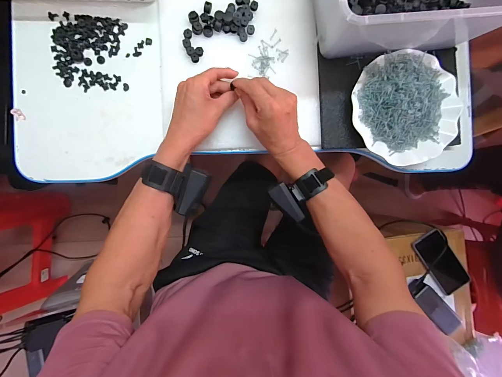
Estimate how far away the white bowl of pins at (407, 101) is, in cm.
43.9
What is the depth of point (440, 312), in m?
0.625
